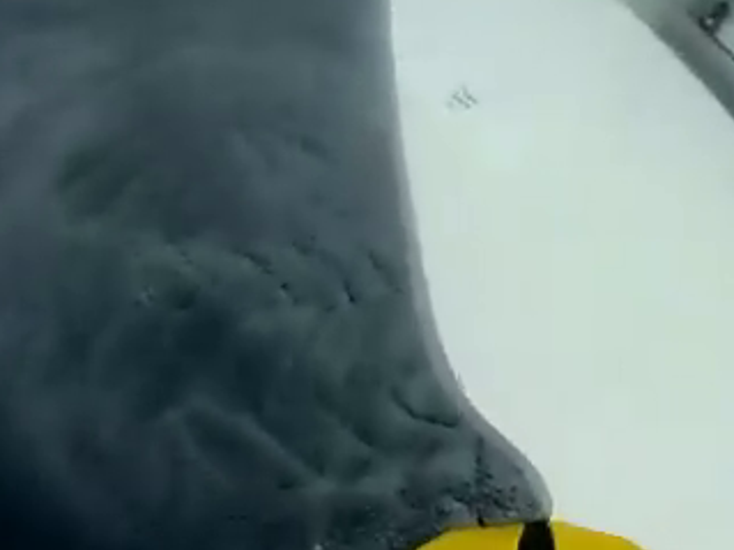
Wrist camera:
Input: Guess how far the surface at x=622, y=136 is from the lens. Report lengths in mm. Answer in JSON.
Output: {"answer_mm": 311}
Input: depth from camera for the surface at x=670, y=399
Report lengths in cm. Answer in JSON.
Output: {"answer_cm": 19.0}
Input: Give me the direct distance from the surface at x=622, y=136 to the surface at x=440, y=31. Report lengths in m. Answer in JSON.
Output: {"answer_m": 0.156}
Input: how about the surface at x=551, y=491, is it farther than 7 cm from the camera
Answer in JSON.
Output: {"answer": true}
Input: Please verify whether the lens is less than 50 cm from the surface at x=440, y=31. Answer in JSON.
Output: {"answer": true}
